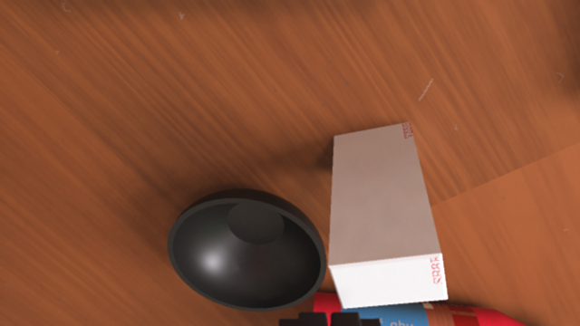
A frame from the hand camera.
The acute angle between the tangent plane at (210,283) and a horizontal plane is 72 degrees.
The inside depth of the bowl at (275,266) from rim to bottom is 0.027 m.
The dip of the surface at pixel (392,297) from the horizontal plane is 0 degrees.
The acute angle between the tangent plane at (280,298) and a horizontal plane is 78 degrees.
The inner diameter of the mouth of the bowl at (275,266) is 0.074 m.
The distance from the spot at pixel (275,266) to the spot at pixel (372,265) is 0.119 m.
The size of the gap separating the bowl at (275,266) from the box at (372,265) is 0.019 m.
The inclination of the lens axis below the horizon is 55 degrees.
